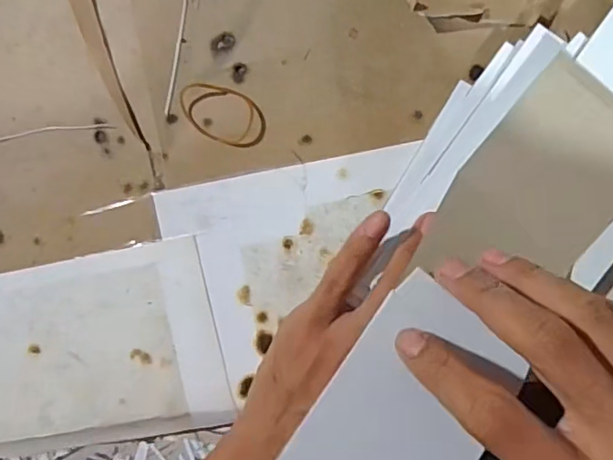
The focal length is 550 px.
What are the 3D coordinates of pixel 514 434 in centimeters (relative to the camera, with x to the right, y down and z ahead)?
(7.4, 7.2, 19.5)

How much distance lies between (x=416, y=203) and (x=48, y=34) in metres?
0.222

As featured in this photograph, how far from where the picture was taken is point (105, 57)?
300mm

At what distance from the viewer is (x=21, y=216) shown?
12.73 inches

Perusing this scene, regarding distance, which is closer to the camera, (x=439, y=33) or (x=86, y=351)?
(x=439, y=33)

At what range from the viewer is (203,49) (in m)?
0.297

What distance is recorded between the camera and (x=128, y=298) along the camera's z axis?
0.319 metres

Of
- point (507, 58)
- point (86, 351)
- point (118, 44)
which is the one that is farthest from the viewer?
point (86, 351)

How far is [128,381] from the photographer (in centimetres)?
33.2

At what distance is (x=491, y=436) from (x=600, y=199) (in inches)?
5.38

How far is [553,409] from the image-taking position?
0.206 m

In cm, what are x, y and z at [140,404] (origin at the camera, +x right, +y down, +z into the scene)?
(-9.6, 10.1, 33.5)

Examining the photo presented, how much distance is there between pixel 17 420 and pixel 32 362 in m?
0.037

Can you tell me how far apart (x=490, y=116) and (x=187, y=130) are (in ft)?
0.535

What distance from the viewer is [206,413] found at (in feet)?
1.078

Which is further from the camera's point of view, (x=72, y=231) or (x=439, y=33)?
(x=72, y=231)

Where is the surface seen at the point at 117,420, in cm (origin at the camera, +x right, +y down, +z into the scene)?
(-11.0, 11.0, 33.7)

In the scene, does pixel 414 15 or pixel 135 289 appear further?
pixel 135 289

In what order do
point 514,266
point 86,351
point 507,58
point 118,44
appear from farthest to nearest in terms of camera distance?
point 86,351 > point 118,44 > point 507,58 > point 514,266

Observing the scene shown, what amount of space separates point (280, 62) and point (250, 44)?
0.065 ft

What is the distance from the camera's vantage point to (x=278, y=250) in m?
0.308

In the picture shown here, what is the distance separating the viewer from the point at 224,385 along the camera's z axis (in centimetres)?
32.3

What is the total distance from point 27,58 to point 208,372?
203 millimetres
